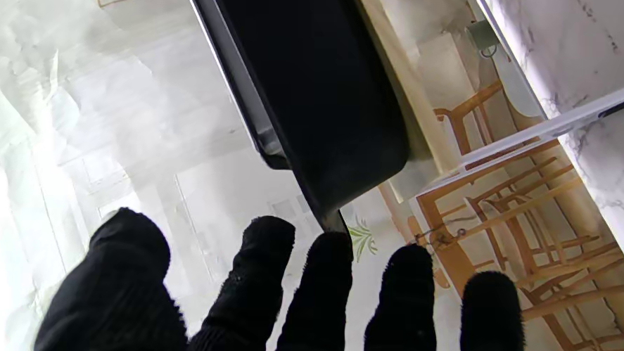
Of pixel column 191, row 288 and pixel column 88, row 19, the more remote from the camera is pixel column 88, row 19.
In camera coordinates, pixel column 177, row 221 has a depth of 68.6 cm.
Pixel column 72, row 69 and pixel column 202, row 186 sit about 39.4 cm from each other.
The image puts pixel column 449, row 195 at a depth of 77.1 cm.
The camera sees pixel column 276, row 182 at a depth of 72.0 cm.
